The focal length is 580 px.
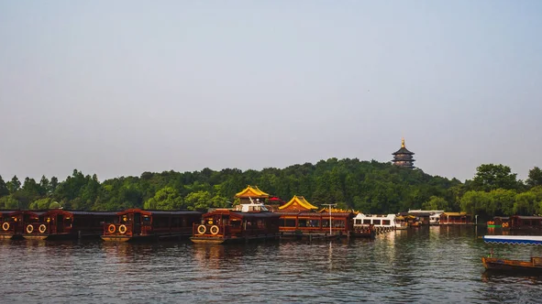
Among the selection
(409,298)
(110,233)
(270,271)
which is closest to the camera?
(409,298)

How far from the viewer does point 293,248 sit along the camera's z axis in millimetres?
65988

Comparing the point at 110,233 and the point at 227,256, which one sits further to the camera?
the point at 110,233

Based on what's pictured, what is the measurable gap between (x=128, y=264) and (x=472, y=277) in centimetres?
2751

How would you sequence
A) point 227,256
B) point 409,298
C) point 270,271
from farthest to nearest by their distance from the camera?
point 227,256, point 270,271, point 409,298

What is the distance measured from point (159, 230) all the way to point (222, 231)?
11.8m

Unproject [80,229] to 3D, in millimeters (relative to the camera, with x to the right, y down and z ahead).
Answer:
(-25756, 10469, 78136)

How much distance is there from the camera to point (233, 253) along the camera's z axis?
194ft

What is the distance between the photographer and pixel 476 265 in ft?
163

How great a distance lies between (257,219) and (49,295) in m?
43.9

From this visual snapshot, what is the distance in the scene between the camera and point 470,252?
62349 mm

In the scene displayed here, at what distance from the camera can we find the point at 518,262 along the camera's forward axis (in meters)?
42.1

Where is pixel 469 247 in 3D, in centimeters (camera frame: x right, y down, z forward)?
(2356, 1140, 6878)

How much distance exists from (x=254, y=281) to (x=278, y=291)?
4348 millimetres

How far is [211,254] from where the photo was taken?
2267 inches

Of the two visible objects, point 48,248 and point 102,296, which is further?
point 48,248

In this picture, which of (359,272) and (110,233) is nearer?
(359,272)

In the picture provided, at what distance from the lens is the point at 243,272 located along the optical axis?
146 ft

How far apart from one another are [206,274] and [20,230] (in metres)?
44.6

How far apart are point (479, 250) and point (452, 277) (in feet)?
79.4

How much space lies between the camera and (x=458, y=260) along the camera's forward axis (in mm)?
53884

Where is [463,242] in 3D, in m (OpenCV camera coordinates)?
(26.23, 12.31, 78.78)

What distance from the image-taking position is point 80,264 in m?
48.6
